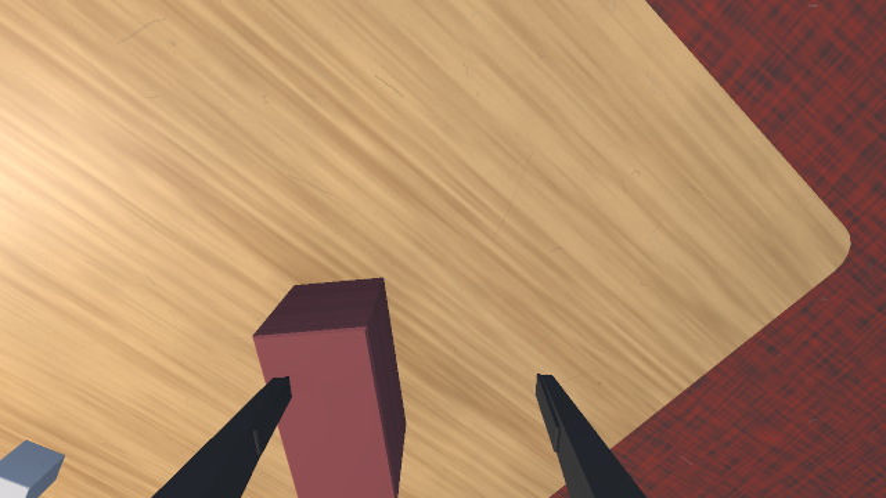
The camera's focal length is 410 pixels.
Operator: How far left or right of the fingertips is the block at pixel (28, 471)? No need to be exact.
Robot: Left 0.18 meters
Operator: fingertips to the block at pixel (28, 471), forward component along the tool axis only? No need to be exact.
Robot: 0.03 meters
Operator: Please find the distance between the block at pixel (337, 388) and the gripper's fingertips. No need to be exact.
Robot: 0.03 meters
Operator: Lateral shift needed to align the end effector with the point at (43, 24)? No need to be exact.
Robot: Left 0.12 meters
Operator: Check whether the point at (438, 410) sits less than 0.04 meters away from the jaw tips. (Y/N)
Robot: N
